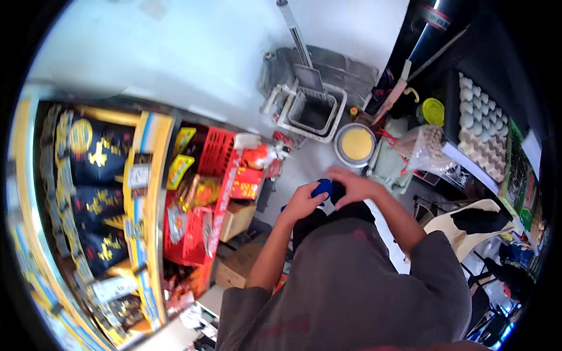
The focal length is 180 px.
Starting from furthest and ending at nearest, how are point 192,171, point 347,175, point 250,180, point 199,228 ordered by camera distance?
point 250,180 > point 199,228 > point 192,171 > point 347,175

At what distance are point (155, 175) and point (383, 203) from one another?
0.629 metres

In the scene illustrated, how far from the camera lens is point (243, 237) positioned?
53.13 inches

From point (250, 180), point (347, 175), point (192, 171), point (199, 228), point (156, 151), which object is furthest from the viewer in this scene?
point (250, 180)

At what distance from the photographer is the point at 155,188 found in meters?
0.414

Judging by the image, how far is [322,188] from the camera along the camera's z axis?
488mm

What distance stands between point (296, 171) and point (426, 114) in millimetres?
1065

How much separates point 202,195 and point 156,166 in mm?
263

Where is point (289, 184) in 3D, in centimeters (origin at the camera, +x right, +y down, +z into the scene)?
(7.7, 2.6, 150.0)

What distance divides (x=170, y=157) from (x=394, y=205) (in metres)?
0.619

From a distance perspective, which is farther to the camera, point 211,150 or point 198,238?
point 198,238

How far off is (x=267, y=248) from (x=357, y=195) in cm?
28.5

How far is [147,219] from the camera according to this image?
0.414 meters

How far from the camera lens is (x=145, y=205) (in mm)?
400

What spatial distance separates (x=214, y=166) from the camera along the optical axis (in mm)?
766

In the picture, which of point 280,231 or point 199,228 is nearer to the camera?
point 280,231

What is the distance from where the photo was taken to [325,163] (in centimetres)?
143.9

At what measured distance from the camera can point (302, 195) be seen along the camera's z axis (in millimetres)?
476

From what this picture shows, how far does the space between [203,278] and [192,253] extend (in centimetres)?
16.5

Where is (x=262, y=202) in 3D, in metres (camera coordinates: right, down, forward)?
(-0.151, 0.185, 1.550)

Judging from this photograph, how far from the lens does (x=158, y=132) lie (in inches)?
14.45

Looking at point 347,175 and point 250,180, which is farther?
point 250,180

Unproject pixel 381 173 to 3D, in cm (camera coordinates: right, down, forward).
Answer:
(62.8, -4.5, 98.6)
